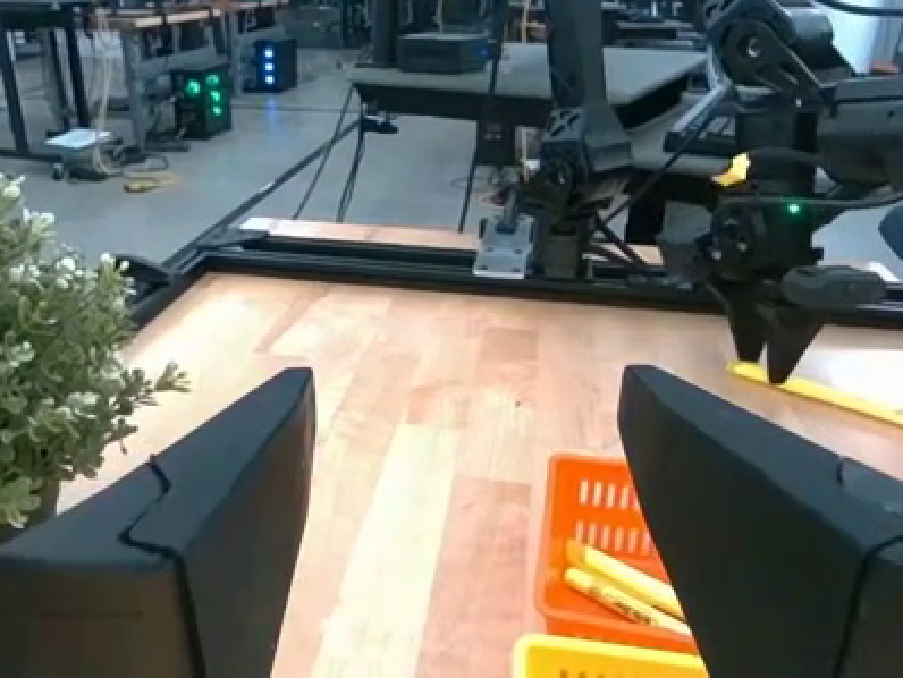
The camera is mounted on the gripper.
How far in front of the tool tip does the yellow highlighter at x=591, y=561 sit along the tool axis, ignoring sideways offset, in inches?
8.3 in.
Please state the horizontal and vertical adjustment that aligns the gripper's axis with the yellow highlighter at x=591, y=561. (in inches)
3.3 in to the right / 8.4 in down.
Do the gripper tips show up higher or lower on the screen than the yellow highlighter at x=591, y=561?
Higher.
